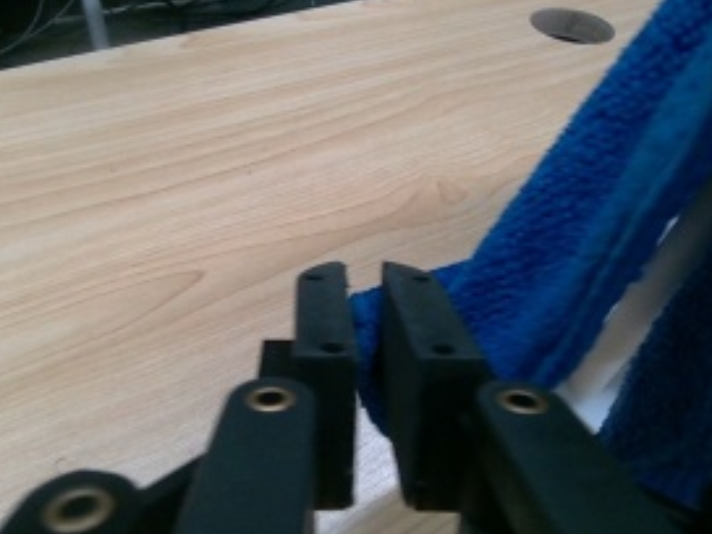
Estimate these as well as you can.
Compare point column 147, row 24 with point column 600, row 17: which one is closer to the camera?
The closer one is point column 600, row 17.
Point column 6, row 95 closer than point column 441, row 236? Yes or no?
No
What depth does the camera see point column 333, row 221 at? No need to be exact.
It's 0.22 meters away.
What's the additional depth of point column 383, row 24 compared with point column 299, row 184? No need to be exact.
About 0.11 meters.
